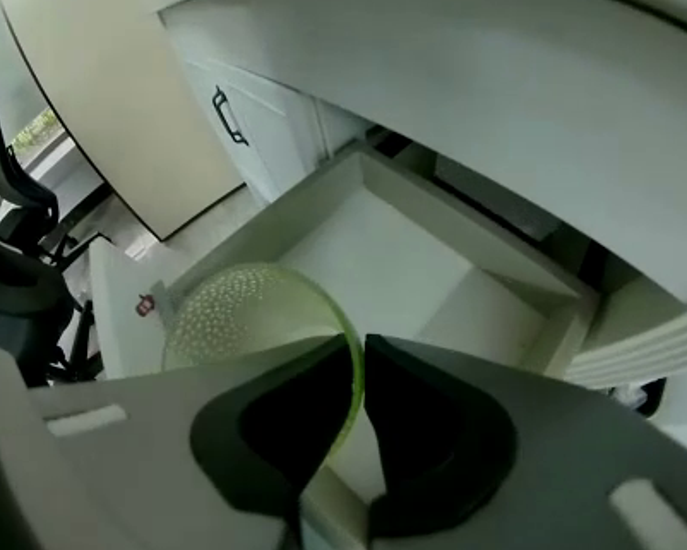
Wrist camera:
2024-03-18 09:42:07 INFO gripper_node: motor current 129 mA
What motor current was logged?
The logged motor current was 129 mA.

Depth estimate for the drawer seen at (389, 237), please. [meters]
0.244 meters

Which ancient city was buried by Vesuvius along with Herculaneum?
Pompeii was buried along with Herculaneum when Vesuvius erupted in AD 79.

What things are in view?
An open drawer, a green-rimmed strainer, a cabinet door, a black chair and gripper fingers.

Give the depth of the surface at (139, 173) relative to the camera. [meters]
0.825 meters

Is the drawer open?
Yes, it's open.

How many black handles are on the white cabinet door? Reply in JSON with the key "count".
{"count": 1}

